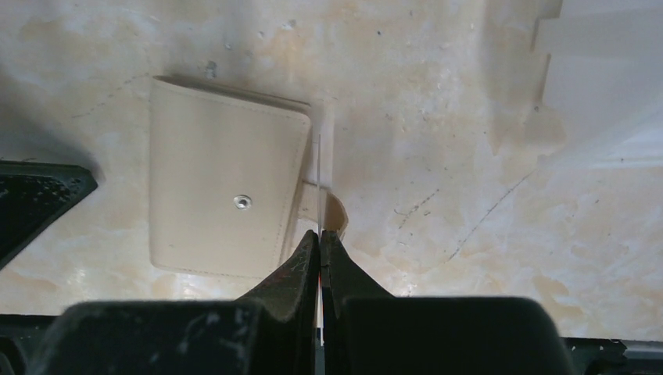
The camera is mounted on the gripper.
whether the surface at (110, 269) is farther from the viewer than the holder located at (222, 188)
yes
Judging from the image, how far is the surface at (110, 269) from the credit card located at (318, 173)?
Straight line: 14.9 cm.
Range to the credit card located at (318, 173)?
18.7 cm from the camera.
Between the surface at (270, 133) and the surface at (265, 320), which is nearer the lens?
The surface at (265, 320), I think.
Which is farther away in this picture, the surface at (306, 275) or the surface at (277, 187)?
I'd go with the surface at (277, 187).
